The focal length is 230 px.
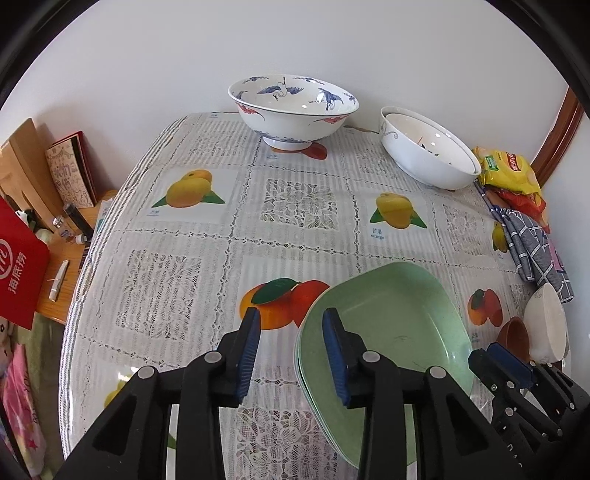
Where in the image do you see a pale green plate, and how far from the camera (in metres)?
[387,324], 0.159 metres

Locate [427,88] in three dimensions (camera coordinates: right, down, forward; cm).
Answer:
(26.9, -33.0, 29.3)

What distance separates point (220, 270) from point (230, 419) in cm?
12.6

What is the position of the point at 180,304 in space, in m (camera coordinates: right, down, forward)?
(-0.094, 0.040, 0.173)

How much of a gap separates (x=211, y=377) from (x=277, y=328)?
111 millimetres

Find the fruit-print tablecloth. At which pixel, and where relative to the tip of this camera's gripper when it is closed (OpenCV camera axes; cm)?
[295, 206], offset (0.4, -8.9, 11.0)

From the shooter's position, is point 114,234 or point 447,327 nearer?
point 447,327

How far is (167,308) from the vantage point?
0.169 m

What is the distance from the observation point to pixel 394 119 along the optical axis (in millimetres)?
322

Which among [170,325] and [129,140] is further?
[129,140]

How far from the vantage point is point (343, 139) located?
339 mm

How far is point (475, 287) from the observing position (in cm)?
21.4

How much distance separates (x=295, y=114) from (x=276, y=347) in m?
0.226

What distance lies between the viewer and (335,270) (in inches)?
8.15

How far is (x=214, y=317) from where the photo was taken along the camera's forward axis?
17.2cm

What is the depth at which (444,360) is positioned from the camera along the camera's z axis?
5.74 inches

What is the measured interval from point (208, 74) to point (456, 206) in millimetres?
480

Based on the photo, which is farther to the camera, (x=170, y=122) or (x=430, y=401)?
(x=170, y=122)

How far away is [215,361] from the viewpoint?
7.2 cm
